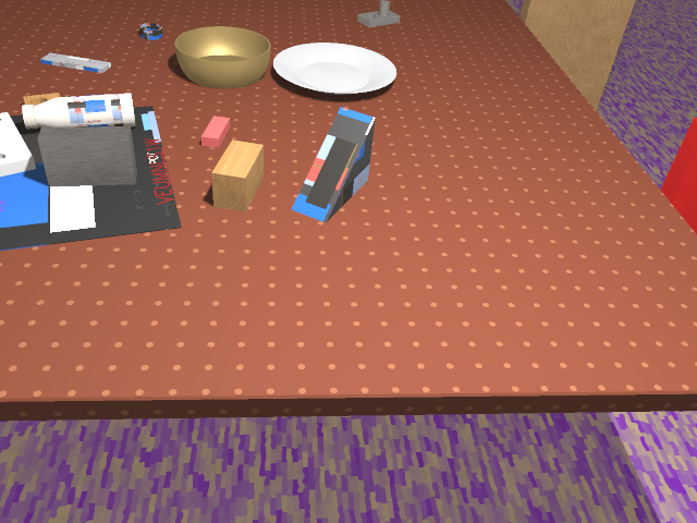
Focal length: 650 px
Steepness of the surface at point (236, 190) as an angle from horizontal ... 90°
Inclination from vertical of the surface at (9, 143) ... 90°
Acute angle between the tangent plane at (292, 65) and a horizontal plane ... 23°
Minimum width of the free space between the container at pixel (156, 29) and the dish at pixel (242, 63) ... 10.3 cm
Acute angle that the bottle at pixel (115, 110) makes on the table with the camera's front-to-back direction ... 68°
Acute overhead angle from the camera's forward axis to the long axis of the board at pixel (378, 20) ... 51°
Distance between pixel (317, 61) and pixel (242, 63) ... 17.0 cm
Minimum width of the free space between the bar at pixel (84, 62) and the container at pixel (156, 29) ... 12.1 cm
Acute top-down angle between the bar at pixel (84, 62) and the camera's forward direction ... 84°
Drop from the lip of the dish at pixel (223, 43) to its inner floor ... 4.3 cm
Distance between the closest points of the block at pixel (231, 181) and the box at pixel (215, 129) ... 6.2 cm
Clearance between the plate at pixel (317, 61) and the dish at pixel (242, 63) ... 0.7 cm
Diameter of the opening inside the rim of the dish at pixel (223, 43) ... 14.0 cm
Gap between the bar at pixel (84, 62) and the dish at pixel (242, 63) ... 10.6 cm
